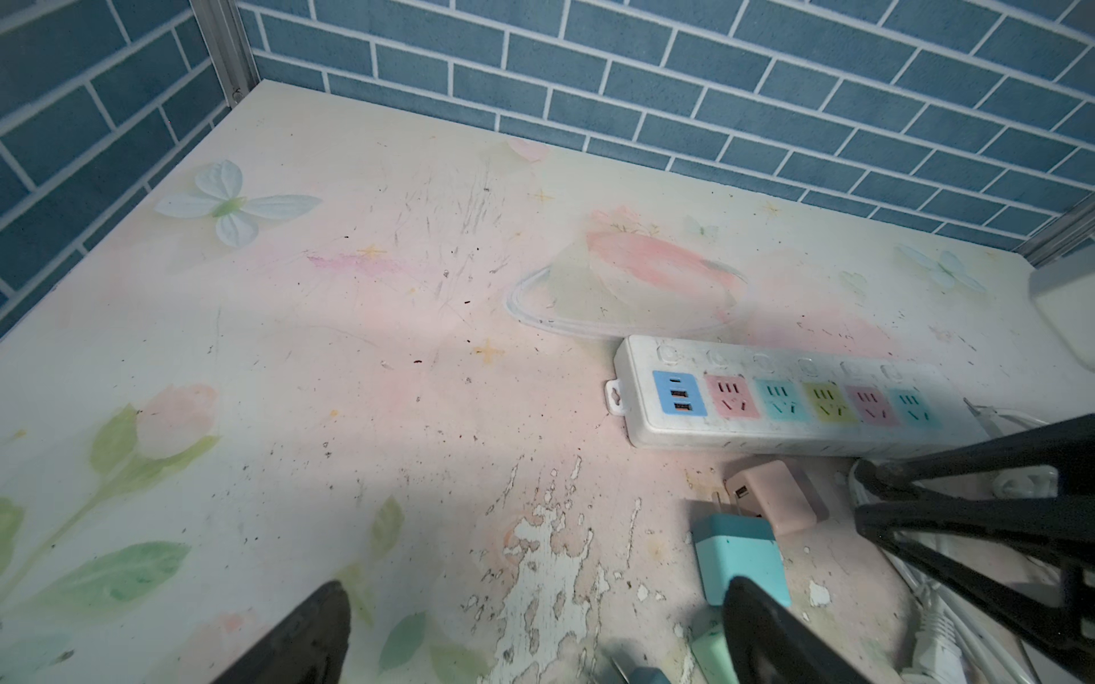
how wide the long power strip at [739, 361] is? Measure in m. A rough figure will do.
0.09 m
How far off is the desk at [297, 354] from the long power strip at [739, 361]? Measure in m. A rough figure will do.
0.33 m
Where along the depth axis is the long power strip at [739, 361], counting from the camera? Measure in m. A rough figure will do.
0.30 m
